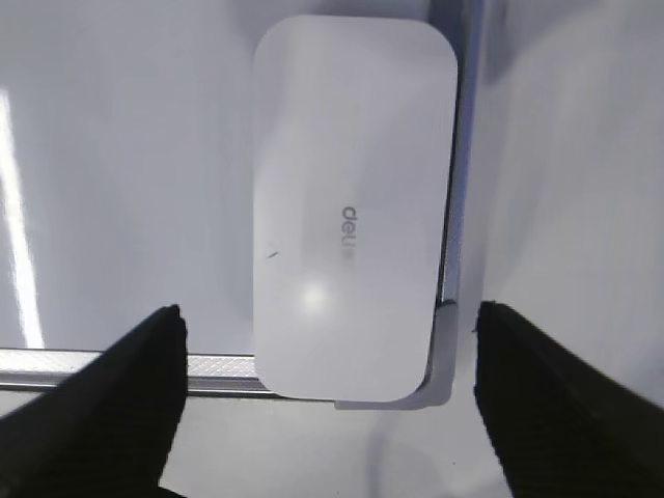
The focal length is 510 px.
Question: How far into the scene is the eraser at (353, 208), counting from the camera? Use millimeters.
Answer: Close to 158 millimeters.

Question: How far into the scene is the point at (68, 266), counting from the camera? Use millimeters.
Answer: Close to 211 millimeters.

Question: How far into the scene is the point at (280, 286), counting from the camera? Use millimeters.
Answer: Close to 167 millimeters.

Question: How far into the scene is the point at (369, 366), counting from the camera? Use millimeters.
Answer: Close to 178 millimeters.

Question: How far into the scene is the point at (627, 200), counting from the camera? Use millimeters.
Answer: Close to 203 millimeters.

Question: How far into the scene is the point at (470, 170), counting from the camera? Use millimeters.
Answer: Close to 199 millimeters.

